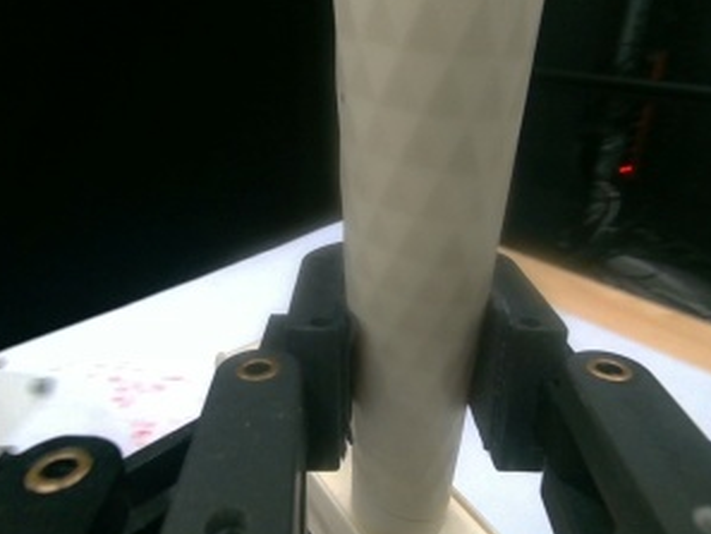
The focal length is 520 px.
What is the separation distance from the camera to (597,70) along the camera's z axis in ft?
5.445

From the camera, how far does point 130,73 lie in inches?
24.53

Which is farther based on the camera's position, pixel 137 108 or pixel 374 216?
pixel 137 108

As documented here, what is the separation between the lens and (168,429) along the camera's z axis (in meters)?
0.329

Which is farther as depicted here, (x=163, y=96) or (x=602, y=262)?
(x=602, y=262)

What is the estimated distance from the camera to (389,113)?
63 millimetres

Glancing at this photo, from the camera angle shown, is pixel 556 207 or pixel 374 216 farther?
pixel 556 207

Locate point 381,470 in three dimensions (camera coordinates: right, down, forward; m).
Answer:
(0.005, 0.038, 0.098)

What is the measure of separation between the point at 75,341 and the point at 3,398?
0.268 meters

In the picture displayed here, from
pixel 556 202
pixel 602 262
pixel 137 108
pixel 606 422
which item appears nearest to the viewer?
pixel 606 422

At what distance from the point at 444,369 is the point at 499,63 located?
47mm

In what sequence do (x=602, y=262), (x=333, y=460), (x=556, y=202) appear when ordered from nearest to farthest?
1. (x=333, y=460)
2. (x=556, y=202)
3. (x=602, y=262)

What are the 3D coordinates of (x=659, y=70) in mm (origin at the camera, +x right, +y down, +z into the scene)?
(979, -633, 1665)

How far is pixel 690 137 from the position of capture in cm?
159.9

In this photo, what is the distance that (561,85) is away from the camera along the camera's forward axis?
1.095 meters

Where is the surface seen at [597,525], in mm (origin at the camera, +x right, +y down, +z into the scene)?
(31, 33, 65)

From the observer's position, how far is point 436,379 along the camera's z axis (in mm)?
84

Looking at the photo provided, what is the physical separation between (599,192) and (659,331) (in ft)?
4.781

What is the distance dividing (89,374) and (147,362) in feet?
0.131

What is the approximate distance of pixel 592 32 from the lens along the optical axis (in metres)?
1.602

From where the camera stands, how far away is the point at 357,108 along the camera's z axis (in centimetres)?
6.5

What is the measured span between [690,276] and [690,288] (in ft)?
0.159

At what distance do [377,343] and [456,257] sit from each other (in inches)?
0.78
